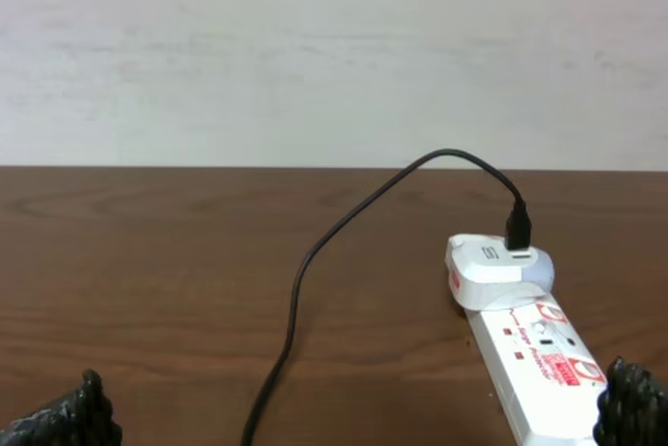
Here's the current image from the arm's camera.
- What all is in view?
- A white power strip with red markings, a white adapter, a black cable, a brown wood-grain surface, a pale wall and two black gripper fingertips.
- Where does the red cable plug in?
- The cable is black, not red, and it plugs into the top of the white adapter.
- How far does the TCP still need to travel forward to reach the level of the strip near (x=534, y=371)? Roughly is fine.
- 17 cm
- In which lateral direction, left or right, does the strip near (x=534, y=371) sit relative to the gripper?
- right
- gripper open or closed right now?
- Open, fingertips wide apart.
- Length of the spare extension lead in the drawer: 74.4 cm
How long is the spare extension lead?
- 74.4 cm
